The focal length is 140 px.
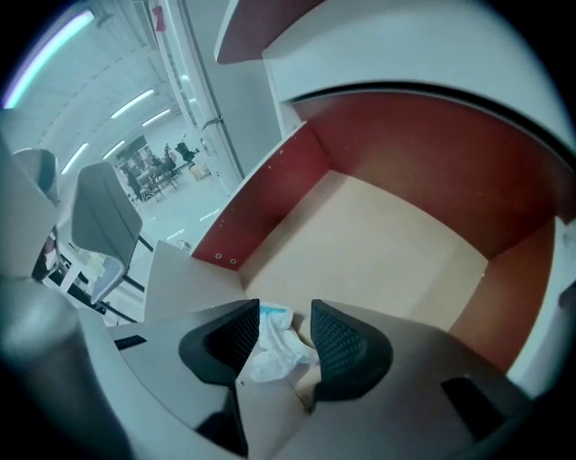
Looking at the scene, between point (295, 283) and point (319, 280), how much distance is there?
1.33 inches

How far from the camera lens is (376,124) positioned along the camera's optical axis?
9.8 centimetres

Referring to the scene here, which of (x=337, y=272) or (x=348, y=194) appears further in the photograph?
(x=348, y=194)

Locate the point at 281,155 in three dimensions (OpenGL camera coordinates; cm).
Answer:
(-0.7, 10.6, -17.3)

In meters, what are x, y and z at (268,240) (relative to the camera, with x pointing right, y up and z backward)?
(-0.030, -0.013, -0.236)

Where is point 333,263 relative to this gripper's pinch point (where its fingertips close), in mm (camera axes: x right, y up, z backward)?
(68, 13, -63)

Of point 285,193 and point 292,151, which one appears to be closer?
point 292,151

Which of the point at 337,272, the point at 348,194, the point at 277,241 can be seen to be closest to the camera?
the point at 337,272

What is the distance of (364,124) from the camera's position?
107 mm

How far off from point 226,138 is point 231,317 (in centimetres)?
54.3

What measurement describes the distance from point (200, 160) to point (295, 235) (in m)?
2.41

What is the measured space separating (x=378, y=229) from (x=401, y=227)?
1.17 inches

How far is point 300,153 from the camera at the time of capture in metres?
0.18

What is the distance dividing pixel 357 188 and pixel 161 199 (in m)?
3.64

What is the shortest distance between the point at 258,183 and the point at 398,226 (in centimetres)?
19.0

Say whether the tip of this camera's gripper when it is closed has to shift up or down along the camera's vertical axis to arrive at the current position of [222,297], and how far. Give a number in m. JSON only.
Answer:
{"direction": "down", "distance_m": 0.043}

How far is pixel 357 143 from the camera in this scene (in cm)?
13.7

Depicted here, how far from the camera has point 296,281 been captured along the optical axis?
0.18 m

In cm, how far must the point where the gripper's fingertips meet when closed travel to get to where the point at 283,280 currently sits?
9.1

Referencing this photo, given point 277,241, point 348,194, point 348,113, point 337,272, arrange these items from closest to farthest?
1. point 348,113
2. point 337,272
3. point 348,194
4. point 277,241

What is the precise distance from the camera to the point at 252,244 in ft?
0.76

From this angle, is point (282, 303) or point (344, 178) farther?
point (344, 178)

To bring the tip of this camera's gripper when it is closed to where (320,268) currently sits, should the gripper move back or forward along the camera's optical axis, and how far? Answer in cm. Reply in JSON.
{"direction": "forward", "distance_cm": 6.9}

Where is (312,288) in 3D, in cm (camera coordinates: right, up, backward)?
(3.5, -7.4, -17.1)

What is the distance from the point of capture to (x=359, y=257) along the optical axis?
0.15m

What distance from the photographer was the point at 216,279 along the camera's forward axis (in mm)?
194

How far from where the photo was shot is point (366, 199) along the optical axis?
0.18 meters
